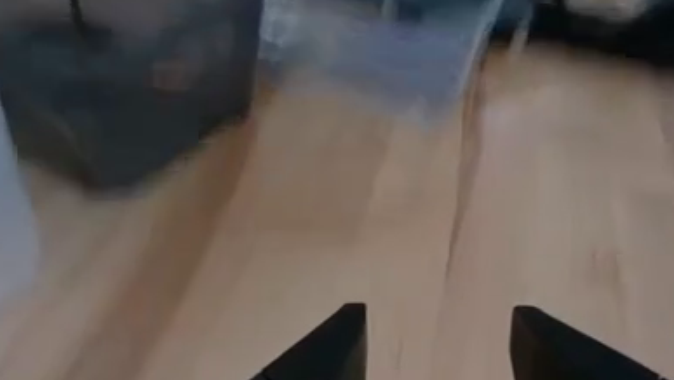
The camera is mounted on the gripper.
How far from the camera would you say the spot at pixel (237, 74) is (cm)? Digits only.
33.2
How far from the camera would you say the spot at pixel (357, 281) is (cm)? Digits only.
26.4
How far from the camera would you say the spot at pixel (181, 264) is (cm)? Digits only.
26.6
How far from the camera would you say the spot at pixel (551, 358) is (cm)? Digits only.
8.0
